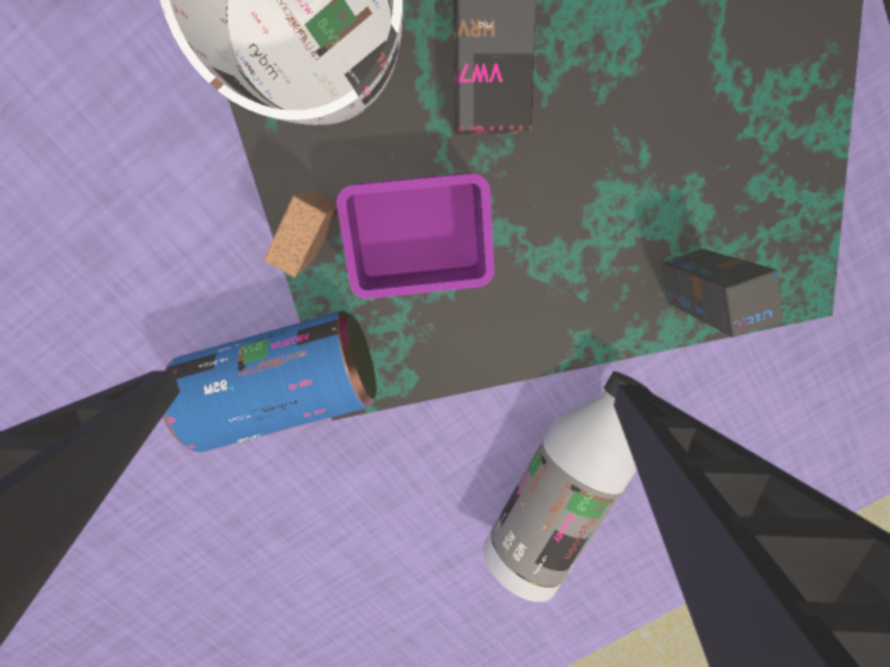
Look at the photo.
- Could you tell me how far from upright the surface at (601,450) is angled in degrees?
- 54 degrees
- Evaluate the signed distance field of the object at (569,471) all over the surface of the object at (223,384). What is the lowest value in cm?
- 13 cm
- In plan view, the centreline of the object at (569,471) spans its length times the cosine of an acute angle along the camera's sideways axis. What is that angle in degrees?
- 66 degrees
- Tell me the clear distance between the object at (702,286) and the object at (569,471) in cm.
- 6 cm
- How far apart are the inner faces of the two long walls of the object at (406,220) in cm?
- 6 cm
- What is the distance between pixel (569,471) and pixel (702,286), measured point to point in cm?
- 15 cm
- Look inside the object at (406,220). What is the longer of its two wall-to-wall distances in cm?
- 8 cm
